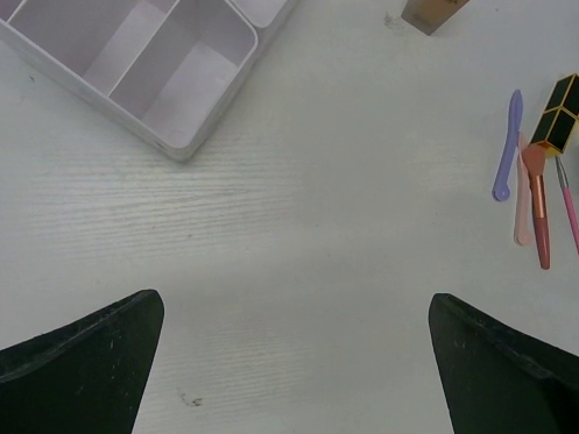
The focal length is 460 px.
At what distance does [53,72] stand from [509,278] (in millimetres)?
400

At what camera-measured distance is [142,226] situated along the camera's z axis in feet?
1.153

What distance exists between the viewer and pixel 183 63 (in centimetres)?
36.0

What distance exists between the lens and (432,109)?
1.323 ft

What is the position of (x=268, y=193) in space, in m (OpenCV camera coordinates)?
(-0.017, -0.018, 0.371)

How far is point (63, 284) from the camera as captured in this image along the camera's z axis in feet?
1.111

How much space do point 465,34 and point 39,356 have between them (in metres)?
0.431

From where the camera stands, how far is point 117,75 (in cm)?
34.9

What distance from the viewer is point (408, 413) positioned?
0.383 metres

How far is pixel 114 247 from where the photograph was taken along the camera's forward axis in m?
0.347

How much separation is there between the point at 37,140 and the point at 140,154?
2.80 inches

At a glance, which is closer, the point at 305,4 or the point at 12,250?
the point at 12,250

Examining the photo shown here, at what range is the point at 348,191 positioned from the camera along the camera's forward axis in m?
0.384

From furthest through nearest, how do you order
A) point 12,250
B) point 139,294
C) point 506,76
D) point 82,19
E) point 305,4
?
point 506,76 > point 305,4 > point 12,250 > point 82,19 > point 139,294

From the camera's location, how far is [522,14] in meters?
0.426

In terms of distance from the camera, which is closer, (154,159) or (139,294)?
(139,294)

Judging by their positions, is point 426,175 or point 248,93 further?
point 426,175

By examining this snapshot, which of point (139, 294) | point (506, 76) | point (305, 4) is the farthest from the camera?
point (506, 76)

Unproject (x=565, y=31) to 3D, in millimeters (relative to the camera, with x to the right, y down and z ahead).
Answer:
(266, -179, 435)

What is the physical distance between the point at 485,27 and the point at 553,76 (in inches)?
3.31

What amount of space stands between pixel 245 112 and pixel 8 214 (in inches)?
7.43

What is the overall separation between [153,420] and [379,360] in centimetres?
18.9

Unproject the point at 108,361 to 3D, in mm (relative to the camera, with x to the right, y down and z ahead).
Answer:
(-45, 36, 112)
